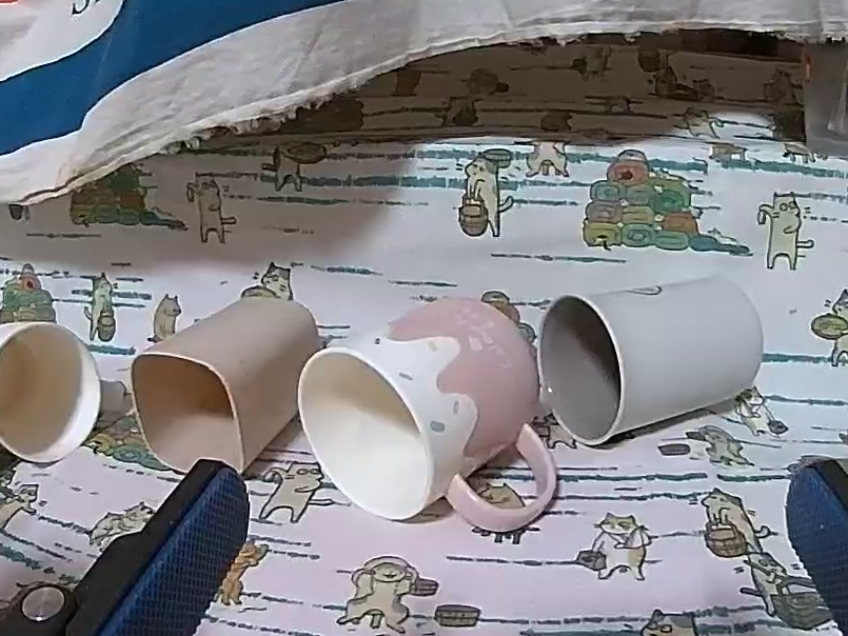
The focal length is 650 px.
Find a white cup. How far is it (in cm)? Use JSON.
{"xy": [634, 357], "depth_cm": 30.8}
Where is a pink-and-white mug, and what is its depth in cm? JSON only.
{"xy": [376, 429], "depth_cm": 30.0}
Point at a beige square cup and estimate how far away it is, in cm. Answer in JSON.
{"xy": [242, 381], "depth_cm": 28.8}
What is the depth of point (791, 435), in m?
0.368
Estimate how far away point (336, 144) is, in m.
0.406
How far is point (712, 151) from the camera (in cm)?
39.2
